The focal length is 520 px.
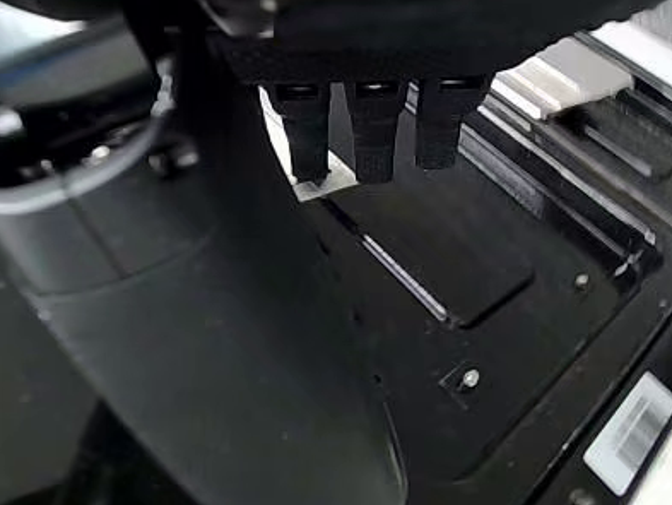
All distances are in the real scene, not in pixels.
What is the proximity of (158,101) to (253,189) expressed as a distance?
1.4 cm

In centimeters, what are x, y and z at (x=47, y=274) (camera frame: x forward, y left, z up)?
(5.2, 2.9, -0.2)

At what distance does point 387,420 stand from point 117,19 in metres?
0.064

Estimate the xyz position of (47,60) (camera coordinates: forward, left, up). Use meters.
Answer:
(0.049, 0.027, 0.018)

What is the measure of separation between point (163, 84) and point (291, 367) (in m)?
0.035

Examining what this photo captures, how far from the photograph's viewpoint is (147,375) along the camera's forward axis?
5.9cm

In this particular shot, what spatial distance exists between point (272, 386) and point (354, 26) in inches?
1.67

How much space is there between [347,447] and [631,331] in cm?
17.7

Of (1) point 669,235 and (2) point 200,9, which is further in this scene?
(1) point 669,235

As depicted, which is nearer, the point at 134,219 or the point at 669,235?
the point at 134,219

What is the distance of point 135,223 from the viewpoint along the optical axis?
5.2cm

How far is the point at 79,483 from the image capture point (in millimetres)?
80

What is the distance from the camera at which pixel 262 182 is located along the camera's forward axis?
61 millimetres

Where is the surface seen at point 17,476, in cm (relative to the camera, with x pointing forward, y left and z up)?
(11.1, 6.7, -4.7)

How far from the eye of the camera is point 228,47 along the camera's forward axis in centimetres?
6.0

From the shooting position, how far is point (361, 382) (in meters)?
0.075

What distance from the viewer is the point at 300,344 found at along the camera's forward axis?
0.213ft

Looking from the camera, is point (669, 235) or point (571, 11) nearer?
point (571, 11)

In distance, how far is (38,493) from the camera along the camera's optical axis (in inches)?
3.87

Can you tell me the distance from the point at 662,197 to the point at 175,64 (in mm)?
303

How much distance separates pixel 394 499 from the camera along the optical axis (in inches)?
3.25
